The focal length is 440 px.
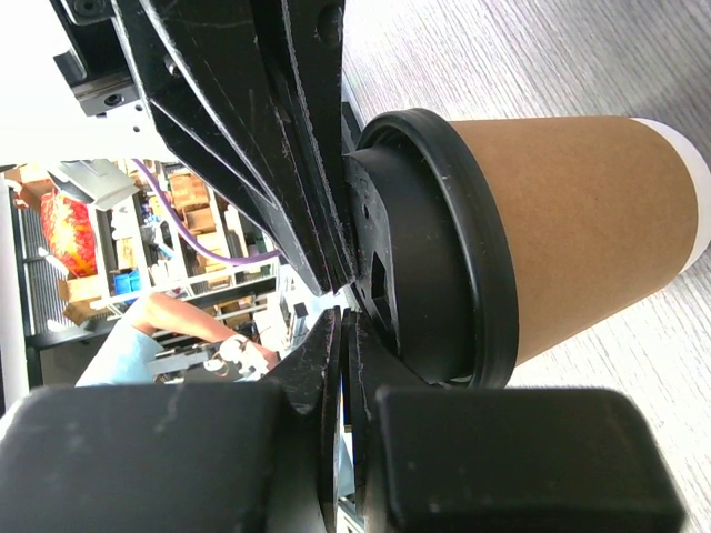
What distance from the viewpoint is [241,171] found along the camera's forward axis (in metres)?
0.129

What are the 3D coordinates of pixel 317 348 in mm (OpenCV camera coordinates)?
(-9, 19, 103)

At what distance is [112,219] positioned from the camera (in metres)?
3.137

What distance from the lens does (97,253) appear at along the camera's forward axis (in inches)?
117.15

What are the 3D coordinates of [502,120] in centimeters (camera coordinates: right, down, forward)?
(4.1, -4.1, 12.2)

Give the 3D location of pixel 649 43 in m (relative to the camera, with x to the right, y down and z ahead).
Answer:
(0.093, -0.071, 0.137)

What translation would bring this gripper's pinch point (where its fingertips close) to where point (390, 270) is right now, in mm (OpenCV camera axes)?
(11, -17, -45)

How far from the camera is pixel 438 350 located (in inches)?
4.15

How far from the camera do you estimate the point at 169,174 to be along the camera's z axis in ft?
10.469

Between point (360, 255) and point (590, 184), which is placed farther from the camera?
point (360, 255)

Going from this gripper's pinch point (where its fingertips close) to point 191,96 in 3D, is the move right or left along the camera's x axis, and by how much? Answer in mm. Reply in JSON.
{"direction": "left", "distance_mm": 46}

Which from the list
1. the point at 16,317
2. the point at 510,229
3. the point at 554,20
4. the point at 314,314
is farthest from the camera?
the point at 16,317

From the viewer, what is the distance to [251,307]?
3677mm

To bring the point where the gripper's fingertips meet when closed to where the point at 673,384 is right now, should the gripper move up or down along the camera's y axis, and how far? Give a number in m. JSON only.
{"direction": "down", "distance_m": 0.026}

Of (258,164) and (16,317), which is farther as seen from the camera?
(16,317)

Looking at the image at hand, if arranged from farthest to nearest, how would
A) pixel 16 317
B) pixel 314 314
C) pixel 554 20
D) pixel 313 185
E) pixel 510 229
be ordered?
pixel 16 317 → pixel 314 314 → pixel 554 20 → pixel 313 185 → pixel 510 229

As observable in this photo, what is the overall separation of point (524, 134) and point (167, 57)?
0.317ft

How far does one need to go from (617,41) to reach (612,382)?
0.440ft

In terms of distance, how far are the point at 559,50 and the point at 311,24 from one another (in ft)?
0.385

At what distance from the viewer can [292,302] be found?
3.052 ft

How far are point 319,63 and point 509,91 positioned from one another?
0.128 meters

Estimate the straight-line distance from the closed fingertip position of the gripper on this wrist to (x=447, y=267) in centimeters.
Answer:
5.7

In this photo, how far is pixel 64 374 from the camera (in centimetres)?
320.0

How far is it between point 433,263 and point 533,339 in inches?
1.38

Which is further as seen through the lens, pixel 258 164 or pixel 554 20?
pixel 554 20

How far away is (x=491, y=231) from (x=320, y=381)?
0.048 metres

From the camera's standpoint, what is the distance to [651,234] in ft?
0.385
